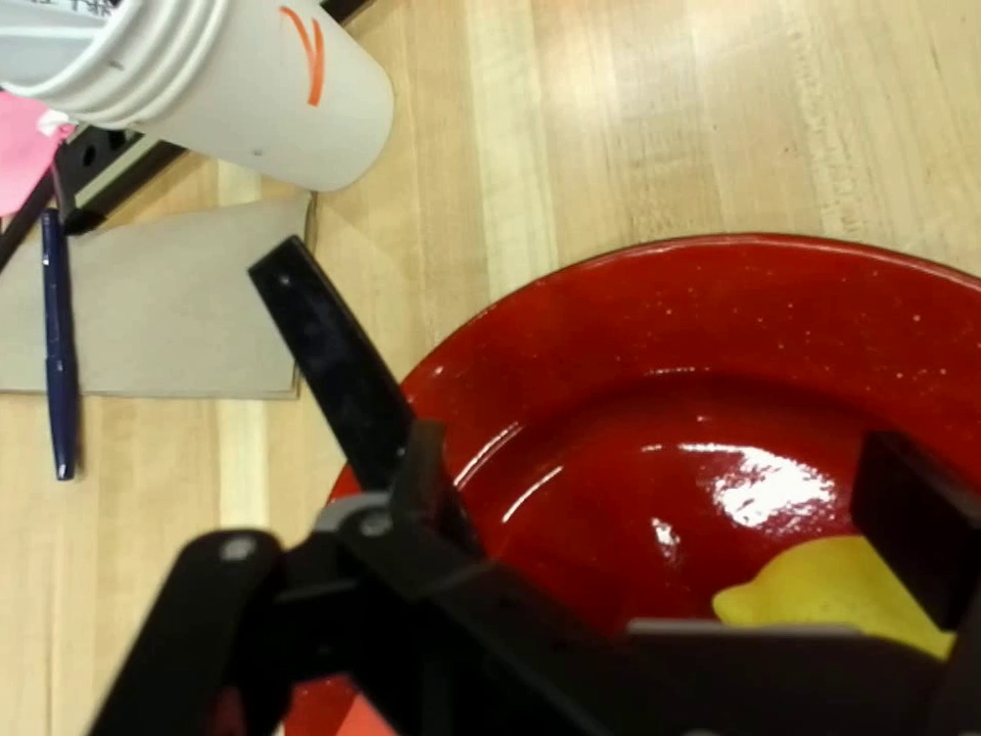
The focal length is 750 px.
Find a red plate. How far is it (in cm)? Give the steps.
Location: (659, 395)
Edges: (768, 235), (805, 540)
Size in the image = sqrt((805 - 768)**2 + (540 - 235)**2) = 307 px
Real size ~ 7.8 cm
Distance = focal length * real size / size in the image = 750 * 7.8 / 307 = 19.1 cm
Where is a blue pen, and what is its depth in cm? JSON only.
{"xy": [59, 340], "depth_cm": 36.0}
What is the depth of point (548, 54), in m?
0.256
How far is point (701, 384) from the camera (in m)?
0.201
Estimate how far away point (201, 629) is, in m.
0.089
